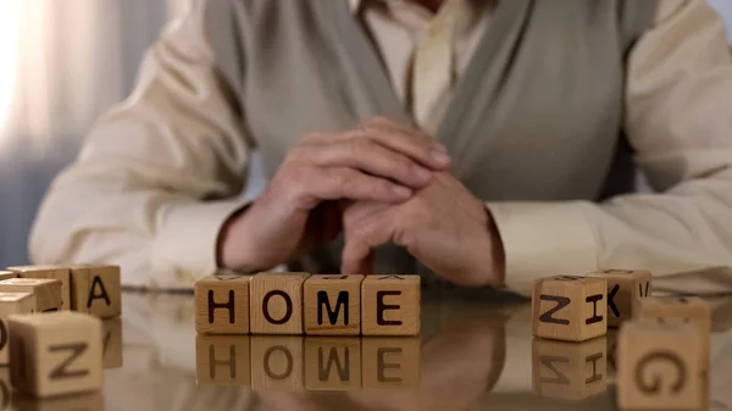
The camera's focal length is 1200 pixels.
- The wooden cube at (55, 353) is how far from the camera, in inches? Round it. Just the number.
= 19
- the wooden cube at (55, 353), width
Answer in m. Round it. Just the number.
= 0.03
